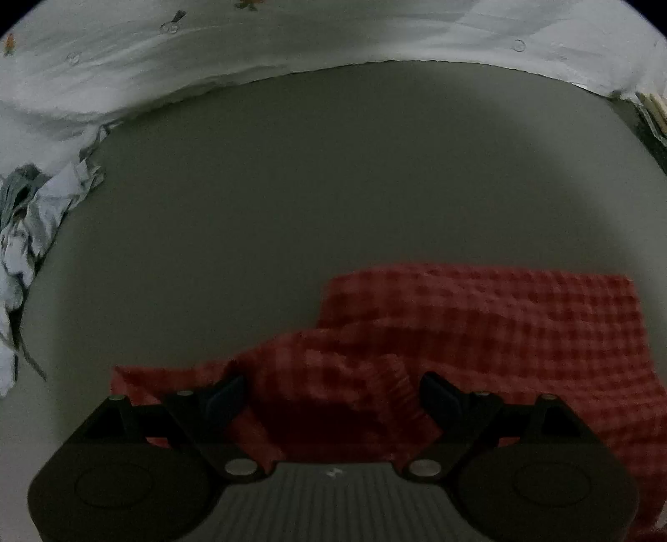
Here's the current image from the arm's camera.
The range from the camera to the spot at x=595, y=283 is 188 millimetres.
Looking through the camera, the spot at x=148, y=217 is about 273 millimetres away.
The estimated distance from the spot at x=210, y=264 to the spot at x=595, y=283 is 316 millimetres.
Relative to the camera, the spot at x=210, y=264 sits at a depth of 239 millimetres.
